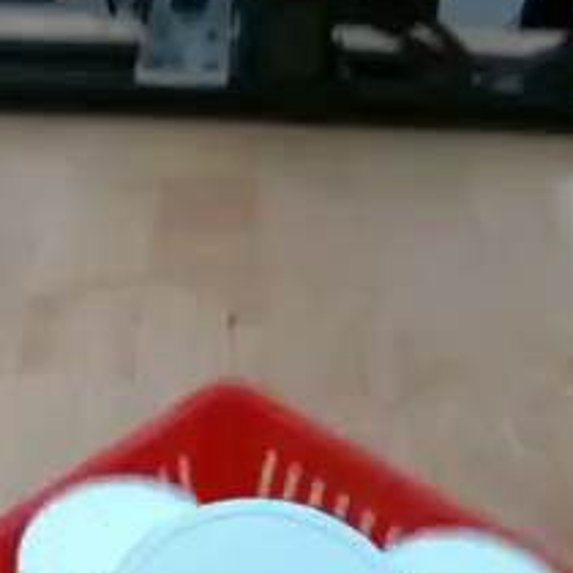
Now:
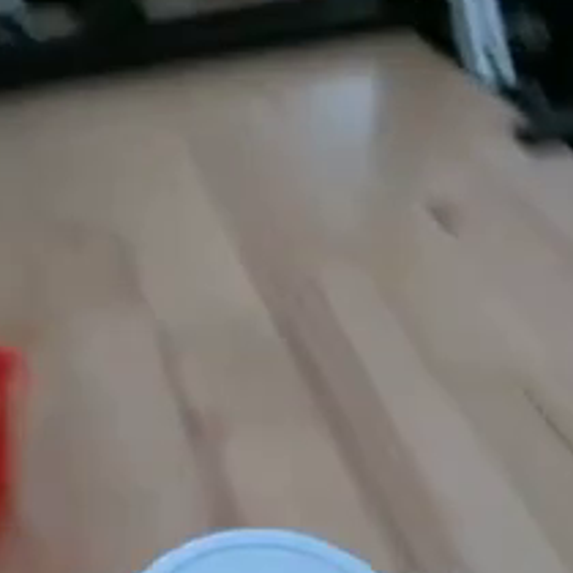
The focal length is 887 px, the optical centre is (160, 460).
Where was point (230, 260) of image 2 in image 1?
out of view
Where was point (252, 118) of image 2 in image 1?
out of view
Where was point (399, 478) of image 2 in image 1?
out of view
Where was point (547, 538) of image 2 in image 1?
out of view
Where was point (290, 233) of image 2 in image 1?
out of view
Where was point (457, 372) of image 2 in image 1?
out of view
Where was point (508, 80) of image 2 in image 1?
out of view
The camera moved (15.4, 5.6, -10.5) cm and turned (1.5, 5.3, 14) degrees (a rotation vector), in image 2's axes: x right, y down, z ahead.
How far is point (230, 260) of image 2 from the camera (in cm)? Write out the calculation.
Same point in image 1: out of view, so can't triangulate
Estimated depth ≈ 39.7 cm
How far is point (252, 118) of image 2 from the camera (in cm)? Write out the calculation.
Same point in image 1: out of view, so can't triangulate
Estimated depth ≈ 51.5 cm
